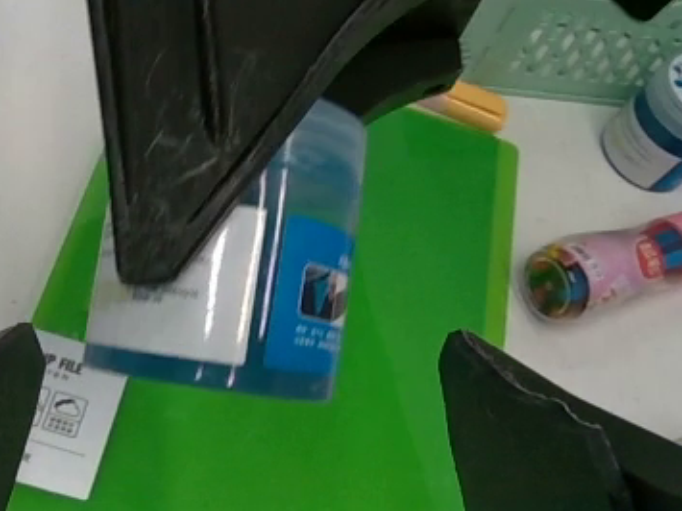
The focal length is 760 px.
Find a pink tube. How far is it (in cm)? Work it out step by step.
Position in the image: (617, 264)
Endpoints: (612, 231), (633, 299)
Apparent size = sqrt((633 - 612)^2 + (299 - 231)^2) = 71 px
Actual size: about 4.0 cm
Distance = focal length * actual size / apparent size = 760 * 4.0 / 71 = 42.8 cm
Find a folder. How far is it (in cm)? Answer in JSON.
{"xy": [291, 485], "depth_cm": 36.4}
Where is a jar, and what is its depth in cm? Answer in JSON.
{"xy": [271, 273], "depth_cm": 16.7}
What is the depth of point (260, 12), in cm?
16.1
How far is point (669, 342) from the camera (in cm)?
45.1
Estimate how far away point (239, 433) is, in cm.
37.1
